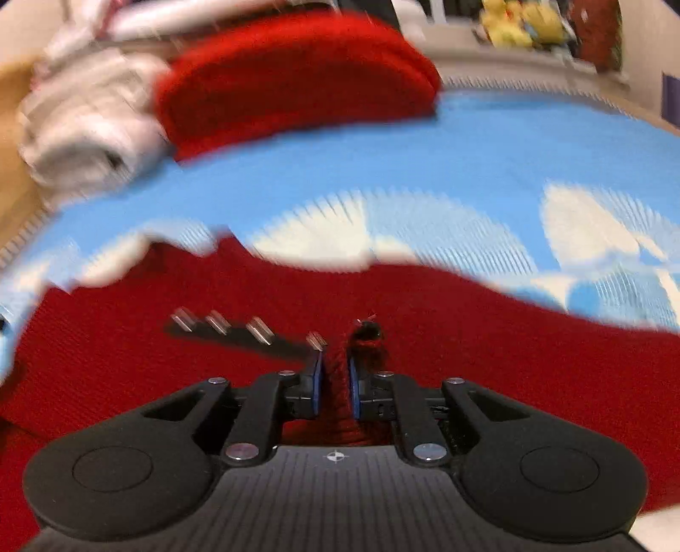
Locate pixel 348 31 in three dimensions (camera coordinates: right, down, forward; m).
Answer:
(0.018, -0.468, 0.442)

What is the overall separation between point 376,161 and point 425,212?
0.17m

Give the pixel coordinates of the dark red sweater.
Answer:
(510, 361)

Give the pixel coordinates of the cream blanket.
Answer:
(85, 123)

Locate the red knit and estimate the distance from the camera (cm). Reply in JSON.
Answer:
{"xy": [298, 77], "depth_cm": 49.1}

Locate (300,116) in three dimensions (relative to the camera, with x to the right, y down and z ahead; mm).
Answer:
(-74, -338, 563)

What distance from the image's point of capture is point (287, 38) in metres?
0.43

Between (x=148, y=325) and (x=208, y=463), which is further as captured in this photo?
(x=148, y=325)

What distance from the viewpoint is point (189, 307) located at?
0.681 feet

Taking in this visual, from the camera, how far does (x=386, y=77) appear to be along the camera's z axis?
0.49m

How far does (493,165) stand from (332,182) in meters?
0.23

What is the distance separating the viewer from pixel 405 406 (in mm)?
77

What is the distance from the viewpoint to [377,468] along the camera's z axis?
5.3 centimetres

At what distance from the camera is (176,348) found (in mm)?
183

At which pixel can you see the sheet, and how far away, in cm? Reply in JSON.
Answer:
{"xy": [489, 145], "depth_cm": 44.0}

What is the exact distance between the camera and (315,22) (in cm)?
46.4

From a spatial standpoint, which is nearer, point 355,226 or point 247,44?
point 355,226

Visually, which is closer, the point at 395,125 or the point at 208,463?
the point at 208,463

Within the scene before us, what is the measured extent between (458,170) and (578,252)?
0.21 metres

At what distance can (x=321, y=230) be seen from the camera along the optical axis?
0.33 m

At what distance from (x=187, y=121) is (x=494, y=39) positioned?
3.297 feet
